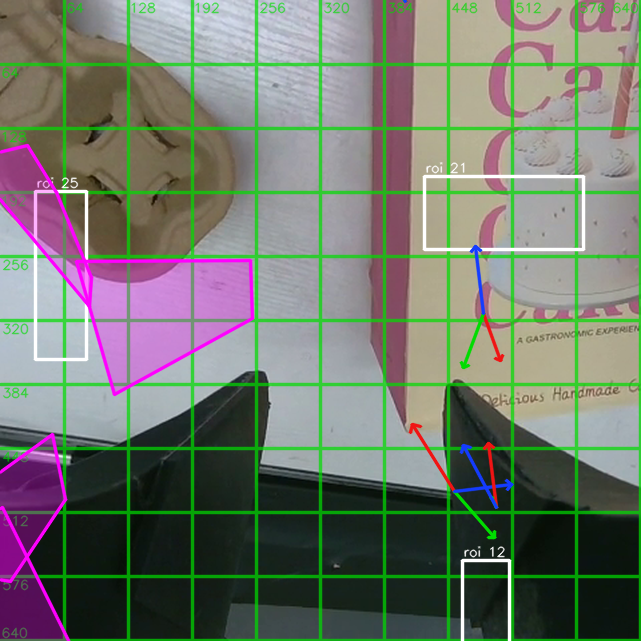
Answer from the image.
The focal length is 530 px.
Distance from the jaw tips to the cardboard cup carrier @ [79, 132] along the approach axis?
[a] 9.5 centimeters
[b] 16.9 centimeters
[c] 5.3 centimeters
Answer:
b
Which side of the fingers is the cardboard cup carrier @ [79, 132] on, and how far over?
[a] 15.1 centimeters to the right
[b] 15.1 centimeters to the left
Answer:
b
